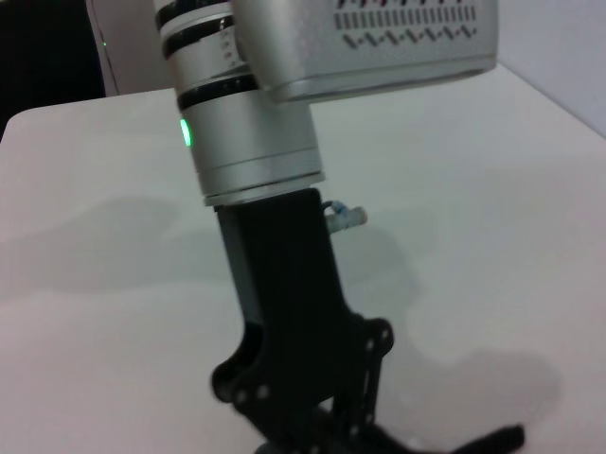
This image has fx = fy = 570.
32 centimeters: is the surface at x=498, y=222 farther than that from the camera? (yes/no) yes
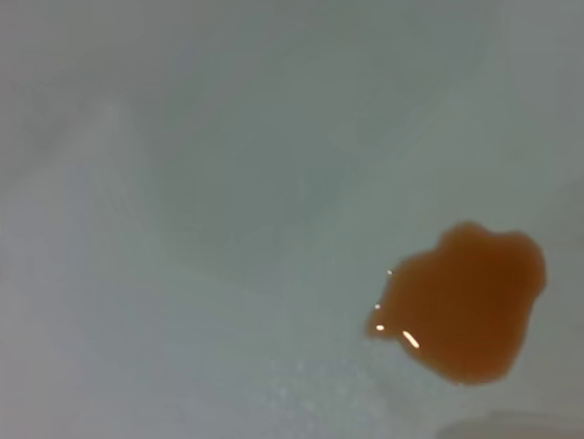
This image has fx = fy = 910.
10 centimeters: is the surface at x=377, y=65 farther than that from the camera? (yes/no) yes
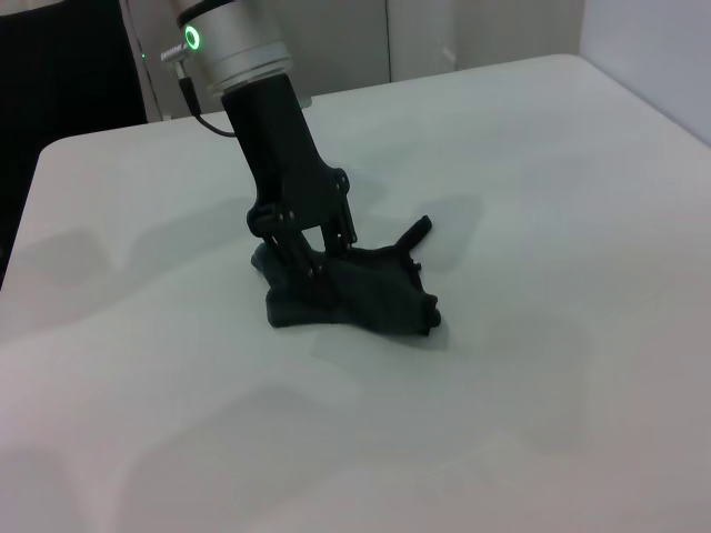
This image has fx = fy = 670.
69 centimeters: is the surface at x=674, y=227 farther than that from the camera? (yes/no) no
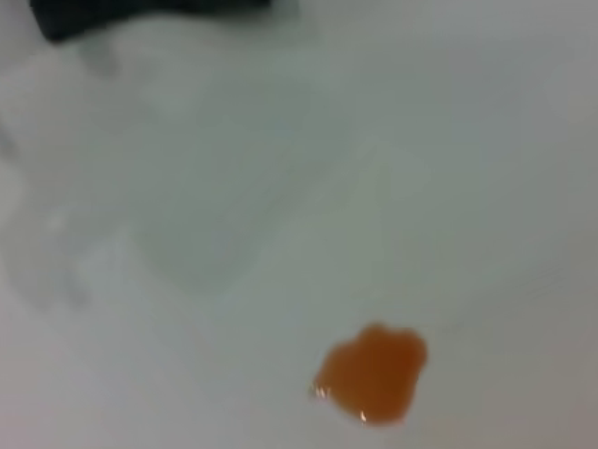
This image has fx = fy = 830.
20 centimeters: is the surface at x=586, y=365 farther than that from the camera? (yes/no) yes
